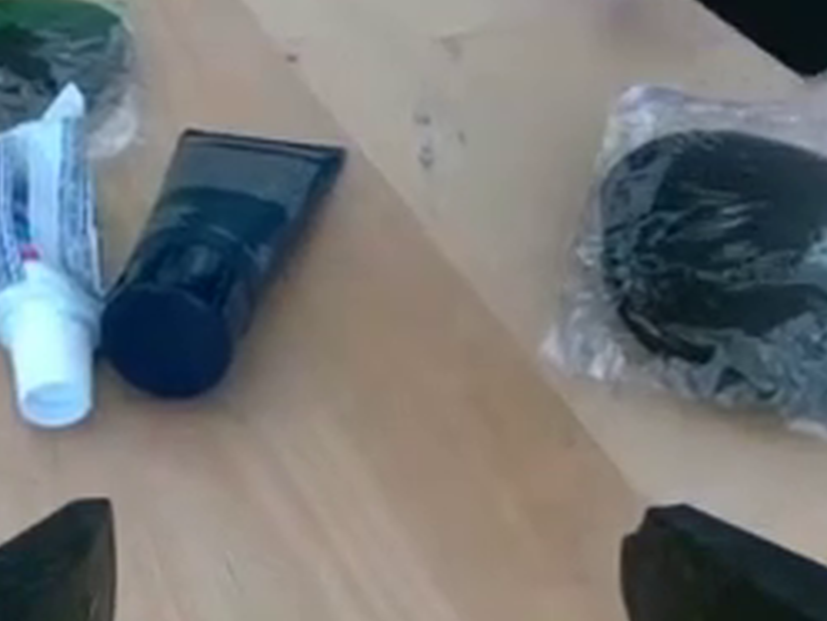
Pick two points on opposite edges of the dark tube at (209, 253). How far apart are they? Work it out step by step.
Actual size ≈ 3.0 cm
Endpoints: (147, 222), (269, 283)
Size in pixels = √((269 − 147)² + (283 − 222)²) = 136 px
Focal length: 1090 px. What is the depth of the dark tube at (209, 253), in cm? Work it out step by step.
Distance from the camera = focal length × actual size / size in pixels = 1090 × 3.0 / 136 = 24.0 cm
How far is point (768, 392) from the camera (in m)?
0.227
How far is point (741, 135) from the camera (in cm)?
28.9
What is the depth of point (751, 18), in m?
0.225
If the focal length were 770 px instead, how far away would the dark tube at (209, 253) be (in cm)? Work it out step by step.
Distance from the camera = focal length × actual size / size in pixels = 770 × 3.0 / 136 = 17.0 cm
